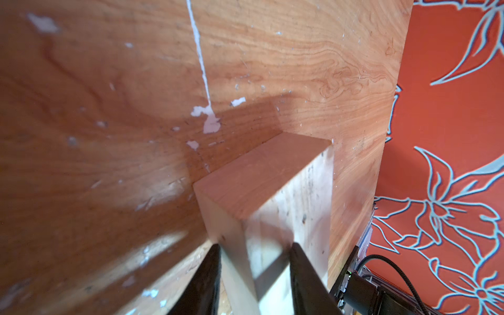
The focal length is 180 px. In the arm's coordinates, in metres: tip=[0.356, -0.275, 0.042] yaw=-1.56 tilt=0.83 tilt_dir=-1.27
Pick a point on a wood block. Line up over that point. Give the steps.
Wood block: at (264, 197)
Where the gripper would land: (255, 252)
Gap right in the image: about -0.008 m (measured in the arm's xy plane; from this camera angle, the point appears right of the landing spot)
Gap up in the image: about 0.037 m
Image right, in the arm's axes = (cos(yaw), sin(yaw)) = (cos(-1.56), sin(-1.56)) = (0.011, -1.000)
Image up, in the arm's axes = (-sin(yaw), cos(yaw)) = (1.000, 0.011)
Move = gap right * image right + gap up * image up = -0.008 * (0.011, -1.000) + 0.037 * (1.000, 0.011) = (0.037, 0.008) m
Target = tip + move = (0.356, -0.275) + (0.037, 0.008) = (0.393, -0.267) m
Length of the move = sqrt(0.037^2 + 0.008^2) = 0.038 m
Lined up before the move (within 0.02 m)? 0.038 >= 0.02, so no
